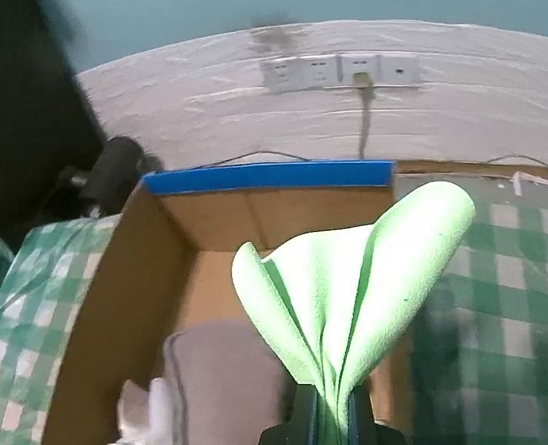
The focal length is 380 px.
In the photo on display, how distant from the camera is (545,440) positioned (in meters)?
0.202

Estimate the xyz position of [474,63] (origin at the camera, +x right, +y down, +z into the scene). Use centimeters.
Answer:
(42.0, -37.7, 70.6)

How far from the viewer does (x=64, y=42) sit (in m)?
0.805

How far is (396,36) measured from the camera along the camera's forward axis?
714 mm

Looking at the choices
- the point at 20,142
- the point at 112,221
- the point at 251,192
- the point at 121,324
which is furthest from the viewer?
the point at 20,142

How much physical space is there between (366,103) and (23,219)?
842 millimetres

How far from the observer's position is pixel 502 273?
0.308 meters

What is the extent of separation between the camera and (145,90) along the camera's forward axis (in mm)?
910

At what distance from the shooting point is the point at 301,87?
855 millimetres

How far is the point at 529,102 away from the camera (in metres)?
0.730

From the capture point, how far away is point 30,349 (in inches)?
15.15

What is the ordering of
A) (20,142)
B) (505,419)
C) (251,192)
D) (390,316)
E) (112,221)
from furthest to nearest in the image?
(20,142), (112,221), (251,192), (505,419), (390,316)

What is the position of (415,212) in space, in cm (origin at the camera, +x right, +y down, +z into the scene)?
(5.4, -0.5, 14.0)

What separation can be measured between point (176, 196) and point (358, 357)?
27.5 cm

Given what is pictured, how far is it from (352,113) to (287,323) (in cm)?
83.4

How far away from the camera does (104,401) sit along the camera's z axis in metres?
0.260

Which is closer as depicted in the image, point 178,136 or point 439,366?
point 439,366

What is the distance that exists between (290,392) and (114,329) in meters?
0.154

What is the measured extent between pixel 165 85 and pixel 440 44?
25.48 inches

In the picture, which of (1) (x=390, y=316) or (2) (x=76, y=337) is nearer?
(1) (x=390, y=316)

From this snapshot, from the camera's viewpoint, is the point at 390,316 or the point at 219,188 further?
the point at 219,188

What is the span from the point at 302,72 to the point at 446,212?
77.1 cm

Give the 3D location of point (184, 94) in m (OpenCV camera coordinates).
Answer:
(-0.231, -0.330, 0.913)
